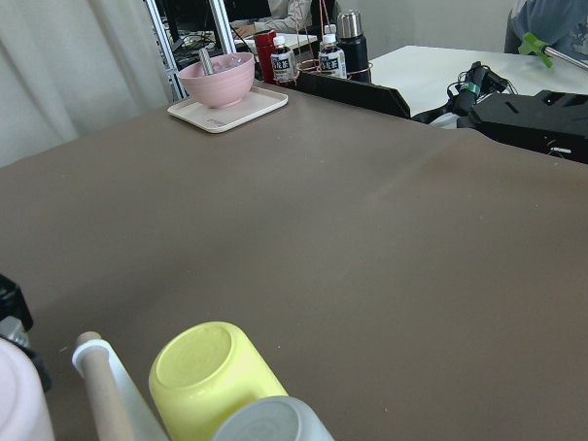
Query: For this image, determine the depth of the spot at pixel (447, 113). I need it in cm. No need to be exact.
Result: Roughly 101 cm
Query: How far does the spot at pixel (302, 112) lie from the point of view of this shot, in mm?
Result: Roughly 1008 mm
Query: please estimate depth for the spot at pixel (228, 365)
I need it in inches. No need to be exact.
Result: Roughly 9 in
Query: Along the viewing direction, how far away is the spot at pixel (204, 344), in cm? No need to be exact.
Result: Roughly 25 cm
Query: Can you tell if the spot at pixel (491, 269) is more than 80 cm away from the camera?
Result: No
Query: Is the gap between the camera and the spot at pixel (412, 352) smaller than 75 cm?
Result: Yes
